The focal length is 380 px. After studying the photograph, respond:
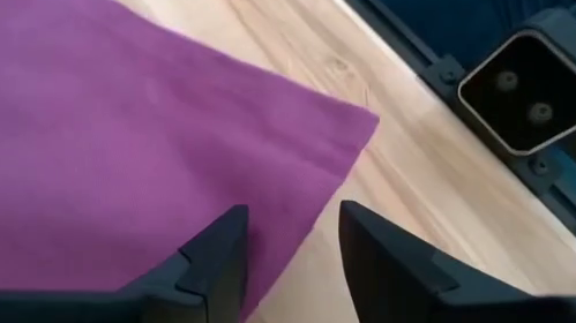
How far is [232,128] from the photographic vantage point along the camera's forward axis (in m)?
0.154

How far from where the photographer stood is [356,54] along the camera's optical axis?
0.193m

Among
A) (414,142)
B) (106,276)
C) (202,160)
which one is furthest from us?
(414,142)

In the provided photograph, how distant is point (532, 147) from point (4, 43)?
0.230 m

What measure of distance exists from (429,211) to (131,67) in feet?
0.467

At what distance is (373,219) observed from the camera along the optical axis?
0.306ft

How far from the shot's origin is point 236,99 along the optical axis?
161 millimetres

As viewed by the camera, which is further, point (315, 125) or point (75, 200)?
point (315, 125)

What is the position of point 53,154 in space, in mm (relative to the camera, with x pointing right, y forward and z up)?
(-87, 133, 3)

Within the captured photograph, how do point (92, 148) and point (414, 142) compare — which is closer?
point (92, 148)

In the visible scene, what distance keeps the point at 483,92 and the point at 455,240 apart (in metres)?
0.067

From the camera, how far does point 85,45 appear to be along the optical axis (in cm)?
15.8

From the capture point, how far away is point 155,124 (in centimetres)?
14.8

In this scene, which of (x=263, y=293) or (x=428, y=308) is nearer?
(x=428, y=308)

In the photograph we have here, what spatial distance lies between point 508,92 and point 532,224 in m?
0.059

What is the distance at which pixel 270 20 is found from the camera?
0.625ft

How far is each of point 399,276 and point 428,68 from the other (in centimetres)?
15.4

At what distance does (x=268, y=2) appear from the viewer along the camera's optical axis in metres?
0.196

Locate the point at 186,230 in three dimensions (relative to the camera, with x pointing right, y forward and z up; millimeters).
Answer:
(-36, 131, -24)

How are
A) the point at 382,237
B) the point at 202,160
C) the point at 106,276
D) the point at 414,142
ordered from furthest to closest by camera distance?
1. the point at 414,142
2. the point at 202,160
3. the point at 106,276
4. the point at 382,237

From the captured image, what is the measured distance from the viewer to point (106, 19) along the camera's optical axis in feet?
0.548

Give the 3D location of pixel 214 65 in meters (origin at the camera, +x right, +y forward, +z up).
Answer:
(-0.034, 0.167, 0.044)

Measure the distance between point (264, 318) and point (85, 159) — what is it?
0.087 metres
